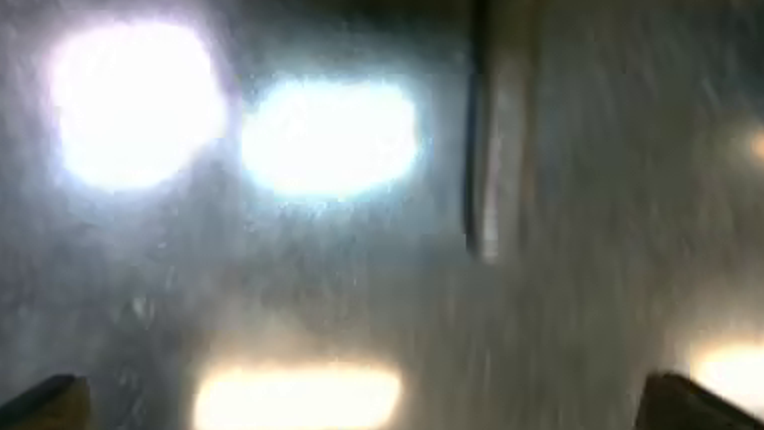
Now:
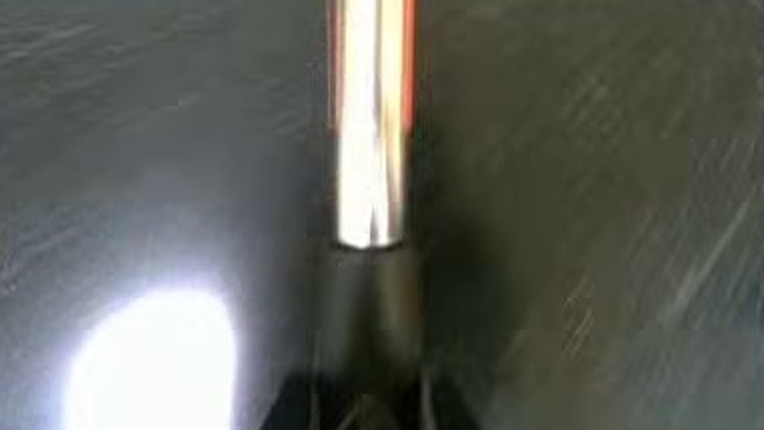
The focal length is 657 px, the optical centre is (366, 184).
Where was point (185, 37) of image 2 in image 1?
out of view
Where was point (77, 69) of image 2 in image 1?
out of view
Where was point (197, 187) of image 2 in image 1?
out of view
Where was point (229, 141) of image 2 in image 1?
out of view
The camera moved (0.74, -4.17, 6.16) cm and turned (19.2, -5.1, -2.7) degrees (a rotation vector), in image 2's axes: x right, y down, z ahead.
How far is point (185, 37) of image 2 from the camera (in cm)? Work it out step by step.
Same point in image 1: out of view, so can't triangulate
Depth ~ 11.2 cm
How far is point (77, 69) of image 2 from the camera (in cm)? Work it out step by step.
Same point in image 1: out of view, so can't triangulate
Depth ~ 11.3 cm
